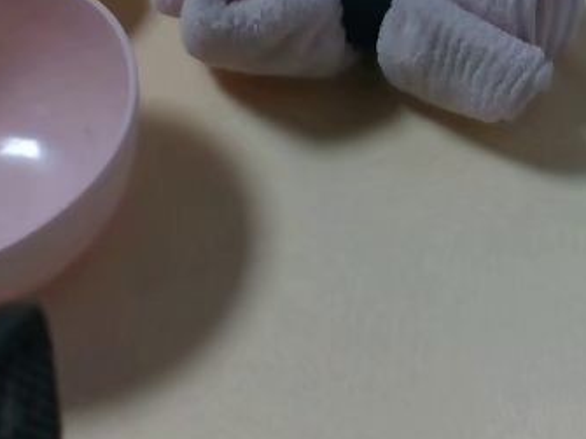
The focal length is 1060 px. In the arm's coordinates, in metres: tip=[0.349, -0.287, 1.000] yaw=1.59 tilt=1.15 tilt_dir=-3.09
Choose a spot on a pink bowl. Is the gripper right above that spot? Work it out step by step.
Pink bowl: pixel (2, 72)
Spot straight below the gripper: below the picture
Gap right in the picture: about -0.189 m
Gap up in the picture: about 0.265 m
Picture right, in the arm's axes = (cos(yaw), sin(yaw)) = (cos(1.59), sin(1.59)) = (-0.019, 1.000)
Picture up, in the arm's axes = (-sin(yaw), cos(yaw)) = (-1.000, -0.019)
Move = gap right * picture right + gap up * picture up = -0.189 * (-0.019, 1.000) + 0.265 * (-1.000, -0.019) = (-0.261, -0.194) m
Target = tip + move = (0.349, -0.287) + (-0.261, -0.194) = (0.088, -0.481) m
Length of the move = sqrt((-0.261)^2 + (-0.194)^2) = 0.325 m
Lined up (within 0.02 m)? 0.325 >= 0.02, so no
